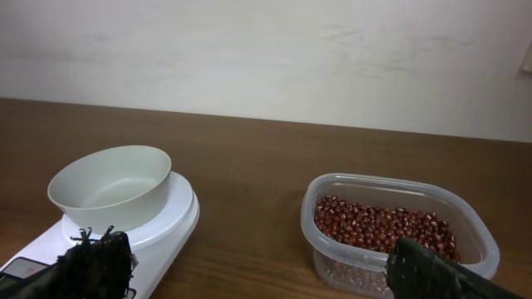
Measured against the claw, the scale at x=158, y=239 lies left.
Measured along the approach axis, the fingertips are short of the scale by 141 millimetres.
